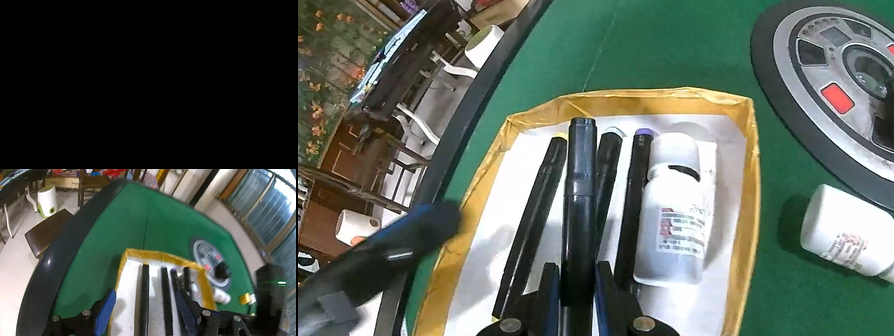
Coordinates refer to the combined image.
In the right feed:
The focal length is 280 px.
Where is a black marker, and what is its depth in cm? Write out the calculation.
Pixel: (578, 208)
Opposite edges: (561, 266), (594, 267)
Size in the image = √((594 - 561)² + (267 - 266)²) = 33 px
True size ≈ 1.5 cm
Distance = focal length · true size / size in the image = 280 · 1.5 / 33 = 12.7 cm
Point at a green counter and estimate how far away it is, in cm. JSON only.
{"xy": [669, 17], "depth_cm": 23.2}
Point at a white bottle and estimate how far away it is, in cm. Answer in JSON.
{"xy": [674, 217], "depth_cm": 12.8}
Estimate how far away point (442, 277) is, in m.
0.19
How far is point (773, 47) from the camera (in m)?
0.16
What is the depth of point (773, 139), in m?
0.15
